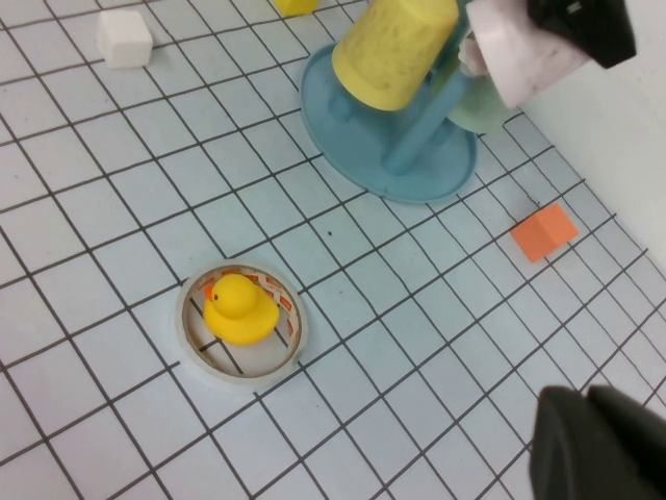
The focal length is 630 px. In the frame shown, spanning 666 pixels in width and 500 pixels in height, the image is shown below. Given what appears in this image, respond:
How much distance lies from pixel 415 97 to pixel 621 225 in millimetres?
267

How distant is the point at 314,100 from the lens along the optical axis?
0.574 meters

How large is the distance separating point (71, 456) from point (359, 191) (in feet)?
1.010

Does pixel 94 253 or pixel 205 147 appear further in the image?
pixel 205 147

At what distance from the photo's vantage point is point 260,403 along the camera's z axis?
42.4 cm

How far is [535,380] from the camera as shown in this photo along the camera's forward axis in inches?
20.92

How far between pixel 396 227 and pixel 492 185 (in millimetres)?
136

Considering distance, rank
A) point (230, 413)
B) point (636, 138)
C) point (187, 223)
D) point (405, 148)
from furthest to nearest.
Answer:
1. point (636, 138)
2. point (405, 148)
3. point (187, 223)
4. point (230, 413)

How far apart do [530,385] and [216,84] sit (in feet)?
1.201

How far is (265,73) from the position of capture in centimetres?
56.8

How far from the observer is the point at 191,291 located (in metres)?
0.428

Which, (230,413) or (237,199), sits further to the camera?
(237,199)

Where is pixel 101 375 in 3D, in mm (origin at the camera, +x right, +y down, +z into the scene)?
(-138, 73, 392)

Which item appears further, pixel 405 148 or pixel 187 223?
pixel 405 148

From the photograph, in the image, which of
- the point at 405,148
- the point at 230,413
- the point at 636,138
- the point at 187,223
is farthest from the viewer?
the point at 636,138

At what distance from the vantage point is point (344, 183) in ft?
1.791

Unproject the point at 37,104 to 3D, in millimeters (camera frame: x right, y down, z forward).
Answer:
(-208, -111, 460)

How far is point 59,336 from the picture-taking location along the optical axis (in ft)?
1.288

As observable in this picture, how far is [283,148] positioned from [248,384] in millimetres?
218

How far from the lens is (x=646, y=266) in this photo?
2.175 ft

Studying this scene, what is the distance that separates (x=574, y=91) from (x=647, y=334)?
0.258 meters

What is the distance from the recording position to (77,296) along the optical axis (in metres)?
0.408

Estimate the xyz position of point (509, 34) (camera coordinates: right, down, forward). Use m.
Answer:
(0.112, -0.135, 0.384)
